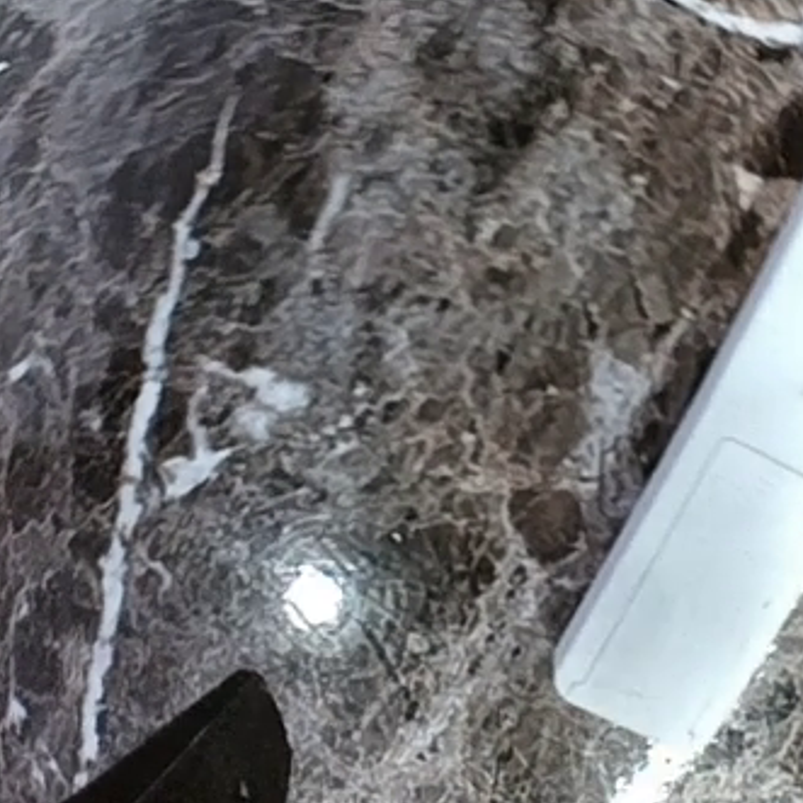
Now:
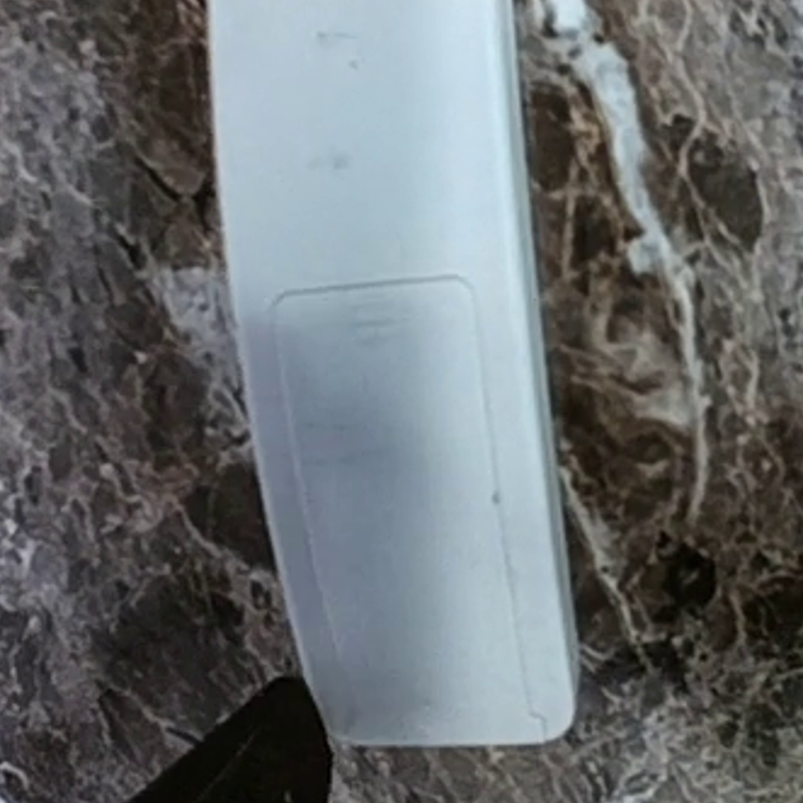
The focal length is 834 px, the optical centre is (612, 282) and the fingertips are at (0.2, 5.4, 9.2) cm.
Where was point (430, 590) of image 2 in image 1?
[694, 634]
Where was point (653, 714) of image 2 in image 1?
[703, 773]
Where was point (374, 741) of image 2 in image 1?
[581, 702]
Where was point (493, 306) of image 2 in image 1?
out of view
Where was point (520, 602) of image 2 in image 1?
[736, 667]
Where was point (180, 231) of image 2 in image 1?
[634, 338]
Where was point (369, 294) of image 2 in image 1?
[775, 467]
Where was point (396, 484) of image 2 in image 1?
[717, 567]
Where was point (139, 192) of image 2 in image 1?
[620, 296]
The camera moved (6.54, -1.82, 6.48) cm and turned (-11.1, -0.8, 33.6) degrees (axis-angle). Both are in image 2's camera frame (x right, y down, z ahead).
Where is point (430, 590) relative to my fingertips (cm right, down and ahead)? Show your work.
Same point in image 1: (694, 634)
Lens distortion: too large to triangulate
Depth: about 9.3 cm
Right of the camera: about -2.2 cm
Down from the camera: about 3.7 cm
Offset = (right, down, depth) - fingertips = (-2.2, 3.7, 9.3) - (0.2, 5.4, 9.2) = (-2.4, -1.7, 0.1) cm
Between the fingers? maybe
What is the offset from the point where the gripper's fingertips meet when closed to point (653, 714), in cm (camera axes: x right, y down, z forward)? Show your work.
Same point in image 1: (703, 773)
Lens distortion: too large to triangulate
Depth: about 11.8 cm
Right of the camera: about 0.6 cm
Down from the camera: about 6.7 cm
Offset = (right, down, depth) - fingertips = (0.6, 6.7, 11.8) - (0.2, 5.4, 9.2) = (0.4, 1.3, 2.6) cm
Between the fingers? no
